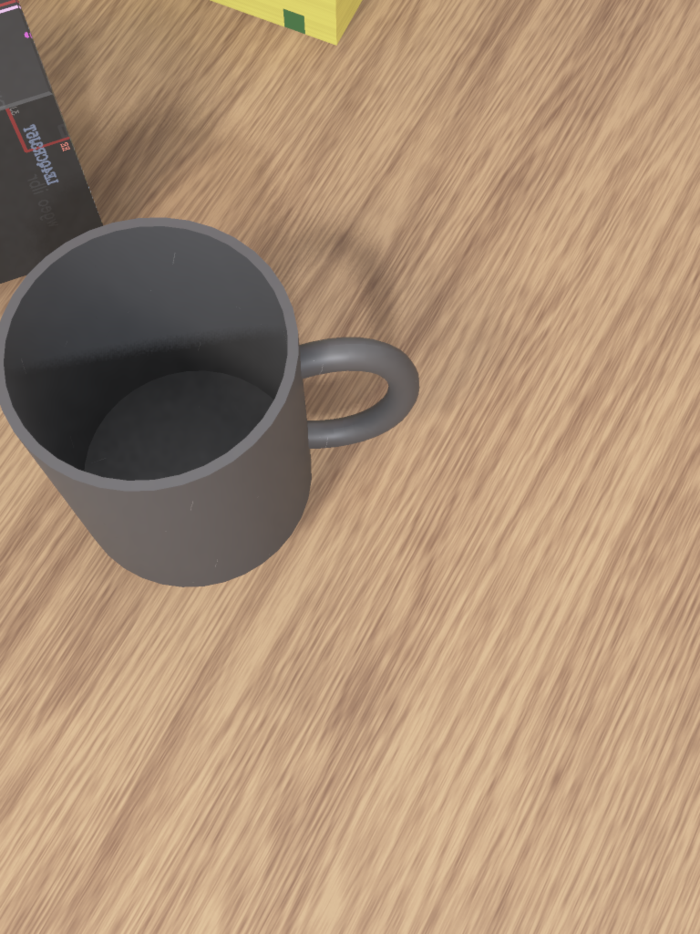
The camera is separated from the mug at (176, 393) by 0.403 metres.
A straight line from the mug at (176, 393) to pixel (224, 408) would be 0.019 metres long.
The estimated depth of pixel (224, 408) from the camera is 0.400 metres.
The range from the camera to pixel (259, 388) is 0.403 metres.
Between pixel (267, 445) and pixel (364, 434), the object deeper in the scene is pixel (364, 434).
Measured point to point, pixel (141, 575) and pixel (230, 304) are 0.100 metres apart.
